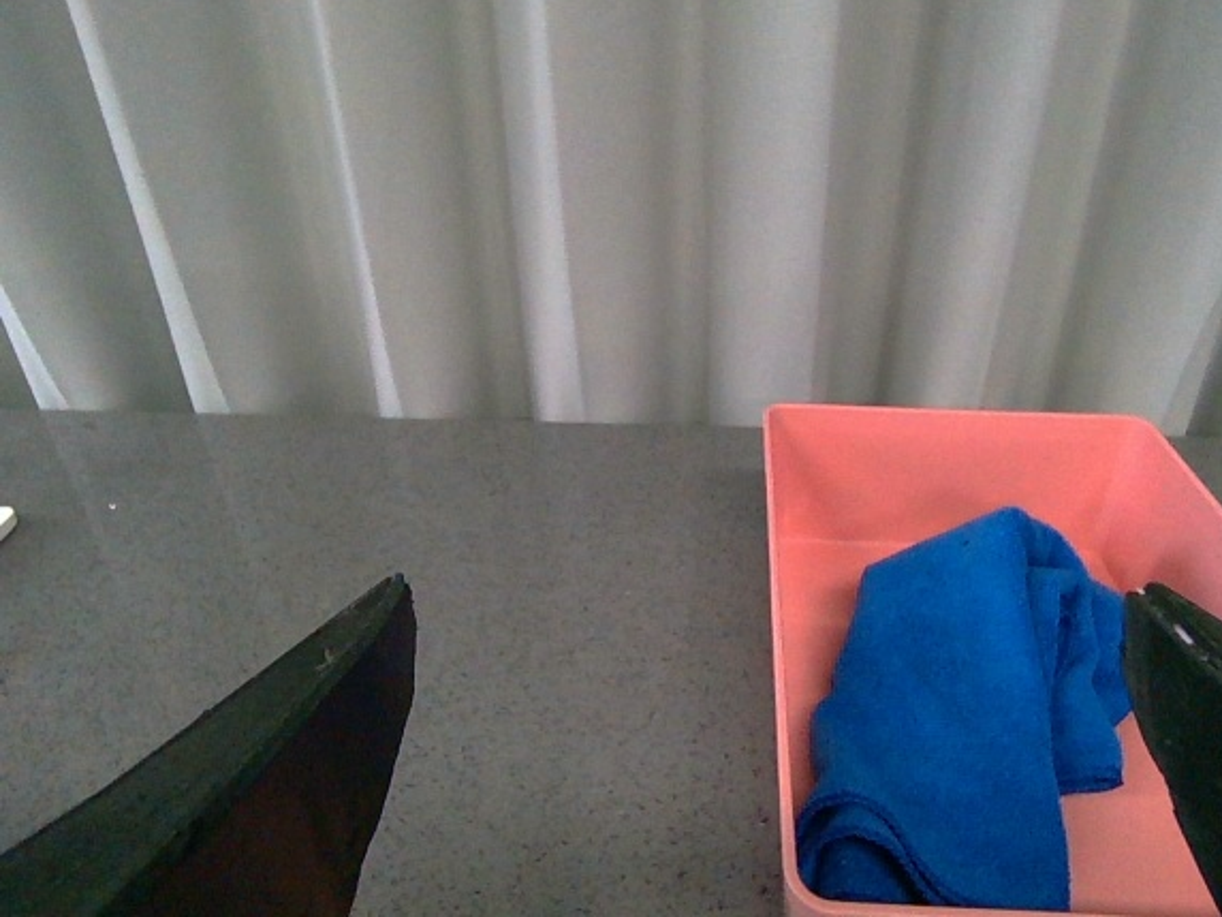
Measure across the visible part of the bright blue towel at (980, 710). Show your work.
Physical span ≈ 13.8 cm
Edges: (830, 692), (1116, 727)
Apparent span = √((1116 − 830)² + (727 − 692)²) = 288 px
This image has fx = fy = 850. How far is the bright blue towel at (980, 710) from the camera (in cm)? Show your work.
Distance from the camera = focal length × physical span ÷ apparent span = 850 × 13.8 ÷ 288 = 40.7 cm
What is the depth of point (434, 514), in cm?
63.2
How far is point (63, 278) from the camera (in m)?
0.724
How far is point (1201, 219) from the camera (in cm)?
62.4
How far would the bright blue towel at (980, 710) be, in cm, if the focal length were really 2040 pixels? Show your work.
Distance from the camera = focal length × physical span ÷ apparent span = 2040 × 13.8 ÷ 288 = 97.8 cm
